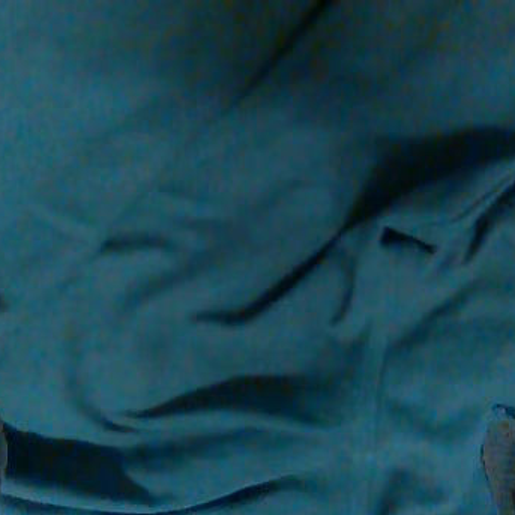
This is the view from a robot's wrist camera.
Is the garment @ 200,240 on the left or right of the gripper as seen in the photo?
[1] right
[2] left
2

How far is it, along the gripper's heading, from the fingertips to the garment @ 200,240?
[1] 169mm
[2] 81mm
1

